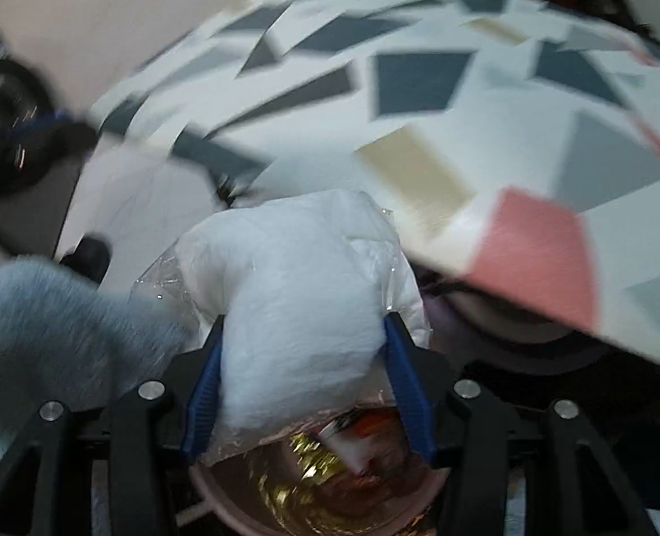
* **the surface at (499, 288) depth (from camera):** 17.6 cm
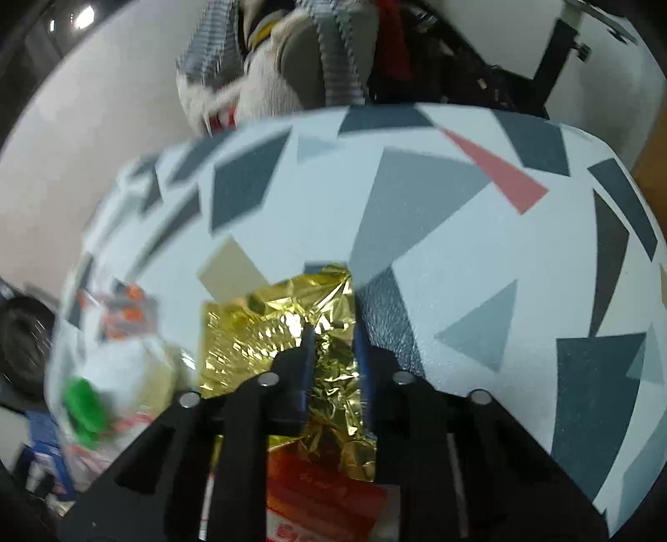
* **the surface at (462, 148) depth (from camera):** 20.3 cm
